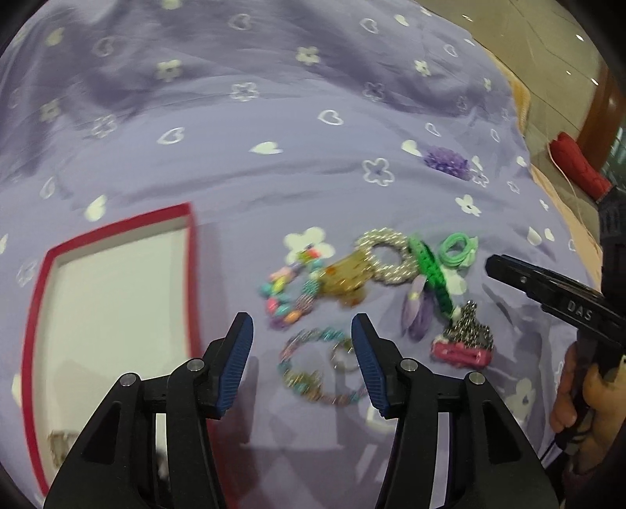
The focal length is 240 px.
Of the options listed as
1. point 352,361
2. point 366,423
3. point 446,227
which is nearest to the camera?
point 366,423

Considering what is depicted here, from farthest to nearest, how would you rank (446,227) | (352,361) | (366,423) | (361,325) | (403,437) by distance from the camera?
1. (446,227)
2. (352,361)
3. (366,423)
4. (361,325)
5. (403,437)

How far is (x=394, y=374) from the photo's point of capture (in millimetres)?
73

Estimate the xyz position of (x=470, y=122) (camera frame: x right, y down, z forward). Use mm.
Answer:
(410, -327, 412)

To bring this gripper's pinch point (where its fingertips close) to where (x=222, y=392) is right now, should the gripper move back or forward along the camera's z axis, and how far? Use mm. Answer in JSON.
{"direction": "back", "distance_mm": 63}

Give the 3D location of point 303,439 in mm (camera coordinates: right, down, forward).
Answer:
(1, 116, 123)

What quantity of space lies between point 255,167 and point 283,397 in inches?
9.12

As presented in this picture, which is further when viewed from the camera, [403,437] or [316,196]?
[316,196]

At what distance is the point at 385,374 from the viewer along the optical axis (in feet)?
0.24

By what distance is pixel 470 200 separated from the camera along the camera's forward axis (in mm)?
281

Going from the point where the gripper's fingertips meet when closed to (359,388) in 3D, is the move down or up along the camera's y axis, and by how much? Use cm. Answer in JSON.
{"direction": "down", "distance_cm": 5.5}

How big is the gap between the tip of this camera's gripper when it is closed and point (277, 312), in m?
0.05

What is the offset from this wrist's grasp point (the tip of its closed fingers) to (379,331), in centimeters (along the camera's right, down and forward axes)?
(6.0, 2.2, 4.3)

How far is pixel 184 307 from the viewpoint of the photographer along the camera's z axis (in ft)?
0.56

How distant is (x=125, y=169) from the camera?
0.25 m

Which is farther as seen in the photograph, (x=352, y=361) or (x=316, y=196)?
(x=316, y=196)

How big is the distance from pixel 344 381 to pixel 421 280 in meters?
0.10

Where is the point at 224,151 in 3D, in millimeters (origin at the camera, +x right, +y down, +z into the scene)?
(-96, -130, 268)

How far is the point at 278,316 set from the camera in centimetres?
17.2

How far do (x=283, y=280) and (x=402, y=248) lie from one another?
116 millimetres

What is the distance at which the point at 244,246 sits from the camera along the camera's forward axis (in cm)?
20.9

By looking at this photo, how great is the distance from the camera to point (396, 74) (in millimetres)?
346

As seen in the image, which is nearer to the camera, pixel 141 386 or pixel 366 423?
pixel 141 386

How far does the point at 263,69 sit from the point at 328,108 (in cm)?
13.6

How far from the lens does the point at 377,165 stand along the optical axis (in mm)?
278

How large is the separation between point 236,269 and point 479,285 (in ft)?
0.80

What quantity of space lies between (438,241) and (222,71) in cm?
41.1
